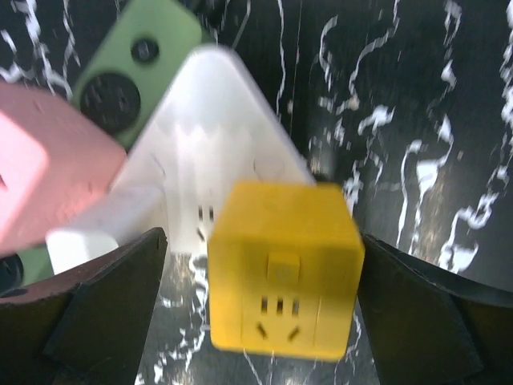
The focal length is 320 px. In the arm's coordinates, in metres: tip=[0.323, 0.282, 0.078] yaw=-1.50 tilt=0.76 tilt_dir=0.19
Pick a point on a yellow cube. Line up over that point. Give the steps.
Yellow cube: at (285, 246)
Where the gripper would land: (255, 236)
Gap right in the picture ≈ 0.016 m
Gap up in the picture ≈ 0.008 m (as if seen from straight overhead; perspective puts the point's pixel below the landing spot)
Picture right, in the arm's axes = (cos(yaw), sin(yaw)) = (cos(-1.50), sin(-1.50)) = (0.071, -0.997)
Picture up, in the arm's axes = (-sin(yaw), cos(yaw)) = (0.997, 0.071)
Move = gap right * picture right + gap up * picture up = 0.016 * (0.071, -0.997) + 0.008 * (0.997, 0.071) = (0.009, -0.015) m
Target = tip + move = (0.323, 0.282) + (0.009, -0.015) = (0.332, 0.267) m
Distance to move = sqrt(0.009^2 + (-0.015)^2) = 0.017 m
Lined up before the move (within 0.02 m)? 0.017 < 0.02, so yes
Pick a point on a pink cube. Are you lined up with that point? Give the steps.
Pink cube: at (59, 162)
Where the gripper would land: (255, 236)
Gap right in the picture ≈ -0.075 m
Gap up in the picture ≈ 0.036 m
Picture right, in the arm's axes = (cos(yaw), sin(yaw)) = (cos(-1.50), sin(-1.50)) = (0.071, -0.997)
Picture up, in the arm's axes = (-sin(yaw), cos(yaw)) = (0.997, 0.071)
Move = gap right * picture right + gap up * picture up = -0.075 * (0.071, -0.997) + 0.036 * (0.997, 0.071) = (0.031, 0.077) m
Target = tip + move = (0.323, 0.282) + (0.031, 0.077) = (0.354, 0.359) m
Distance to move = sqrt(0.031^2 + 0.077^2) = 0.083 m
Lined up (within 0.02 m)? 0.083 >= 0.02, so no
